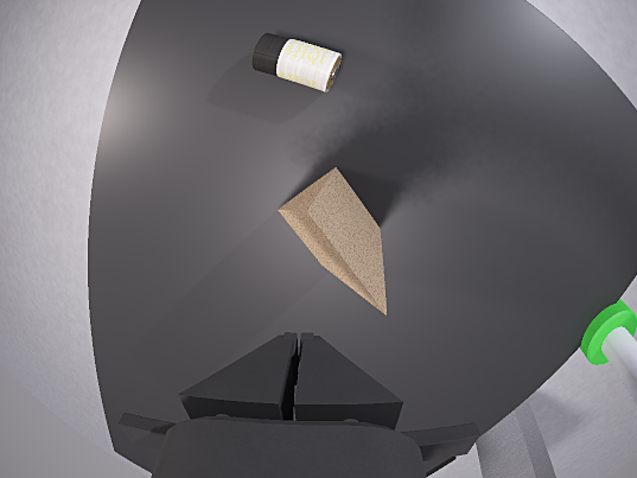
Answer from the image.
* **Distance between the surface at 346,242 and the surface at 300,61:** 13.9 centimetres
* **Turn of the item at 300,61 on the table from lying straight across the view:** 20°
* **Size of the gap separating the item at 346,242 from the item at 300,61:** 6.3 centimetres
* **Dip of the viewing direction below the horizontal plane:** 66°
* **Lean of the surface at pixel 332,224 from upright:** 0°
